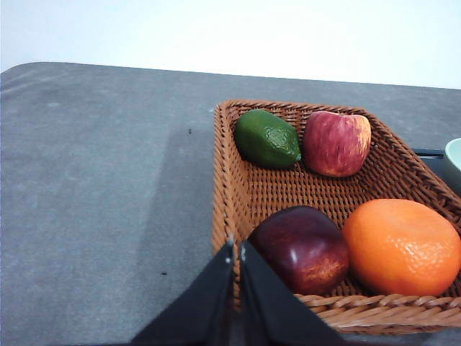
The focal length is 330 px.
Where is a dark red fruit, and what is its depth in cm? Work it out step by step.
Location: (302, 249)
Edges: (275, 213), (336, 285)
Apparent size = √((336 − 275)² + (285 − 213)²) = 94 px
Physical size ≈ 5.8 cm
Distance from the camera = focal length × physical size ÷ apparent size = 330 × 5.8 ÷ 94 = 20.4 cm
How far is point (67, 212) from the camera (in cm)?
30.4
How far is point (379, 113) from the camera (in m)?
0.587
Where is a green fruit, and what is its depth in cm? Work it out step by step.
Location: (267, 138)
Edges: (236, 125), (300, 157)
Apparent size = √((300 − 236)² + (157 − 125)²) = 72 px
Physical size ≈ 8.0 cm
Distance from the camera = focal length × physical size ÷ apparent size = 330 × 8.0 ÷ 72 = 36.7 cm
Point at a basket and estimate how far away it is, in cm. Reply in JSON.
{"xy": [227, 210], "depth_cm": 22.3}
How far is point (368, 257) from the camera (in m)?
0.215
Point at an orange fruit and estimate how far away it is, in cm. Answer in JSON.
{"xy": [402, 247], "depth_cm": 20.6}
